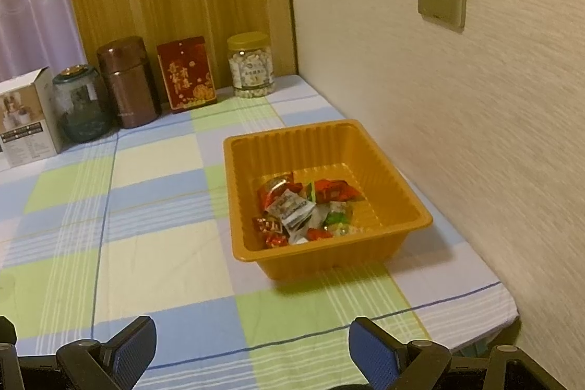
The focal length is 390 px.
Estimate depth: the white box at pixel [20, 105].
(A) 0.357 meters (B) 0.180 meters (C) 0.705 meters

(C)

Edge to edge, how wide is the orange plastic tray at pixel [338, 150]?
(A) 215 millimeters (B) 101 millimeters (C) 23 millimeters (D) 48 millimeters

(A)

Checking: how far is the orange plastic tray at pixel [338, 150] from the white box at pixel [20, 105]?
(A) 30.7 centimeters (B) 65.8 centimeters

(B)

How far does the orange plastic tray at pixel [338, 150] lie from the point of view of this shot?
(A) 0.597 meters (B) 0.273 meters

(A)

